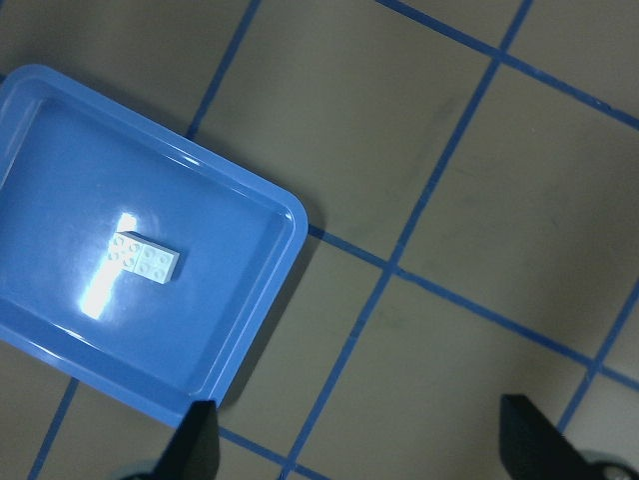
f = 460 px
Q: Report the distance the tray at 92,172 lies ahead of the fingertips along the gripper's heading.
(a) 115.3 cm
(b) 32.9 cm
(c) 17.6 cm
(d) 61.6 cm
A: (b)
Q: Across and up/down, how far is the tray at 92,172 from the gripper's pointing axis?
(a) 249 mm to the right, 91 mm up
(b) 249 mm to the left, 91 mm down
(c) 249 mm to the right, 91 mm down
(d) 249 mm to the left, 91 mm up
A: (d)
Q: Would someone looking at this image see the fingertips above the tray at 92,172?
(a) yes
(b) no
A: (b)
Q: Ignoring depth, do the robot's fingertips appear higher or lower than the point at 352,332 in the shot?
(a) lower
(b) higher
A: (a)
